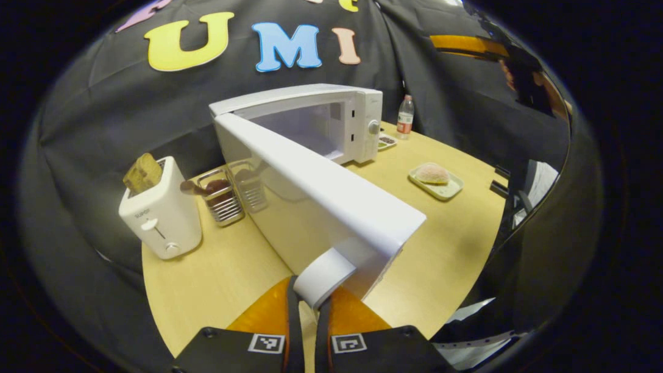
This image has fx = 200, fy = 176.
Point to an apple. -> Can't see any apple.
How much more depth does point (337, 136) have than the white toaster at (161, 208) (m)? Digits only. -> 0.321
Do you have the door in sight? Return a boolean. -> True
